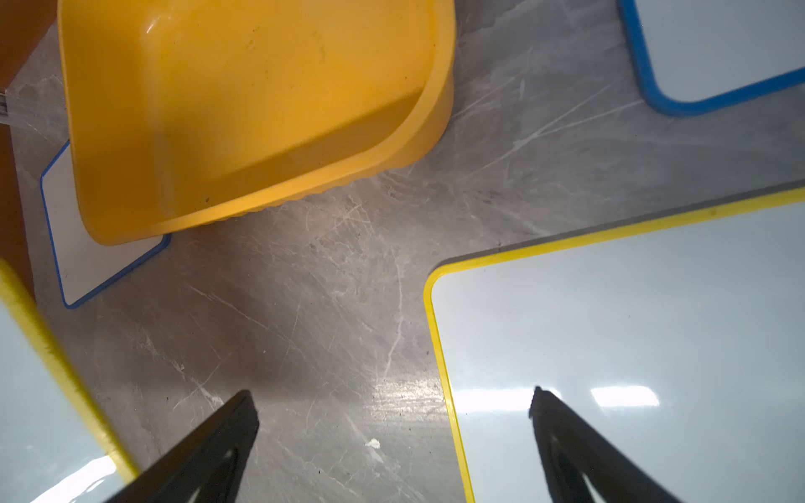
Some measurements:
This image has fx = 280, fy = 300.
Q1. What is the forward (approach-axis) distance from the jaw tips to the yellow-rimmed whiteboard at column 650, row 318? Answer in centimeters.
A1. 5.9 cm.

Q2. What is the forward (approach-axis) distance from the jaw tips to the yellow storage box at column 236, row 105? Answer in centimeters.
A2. 22.9 cm.

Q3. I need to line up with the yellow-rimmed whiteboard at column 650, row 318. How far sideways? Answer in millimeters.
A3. Right 137 mm.

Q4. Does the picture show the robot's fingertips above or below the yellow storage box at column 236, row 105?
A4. Below.

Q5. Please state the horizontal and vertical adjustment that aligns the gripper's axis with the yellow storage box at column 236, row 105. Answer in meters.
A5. Left 0.152 m, up 0.080 m.

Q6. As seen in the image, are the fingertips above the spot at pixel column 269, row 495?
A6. Yes.

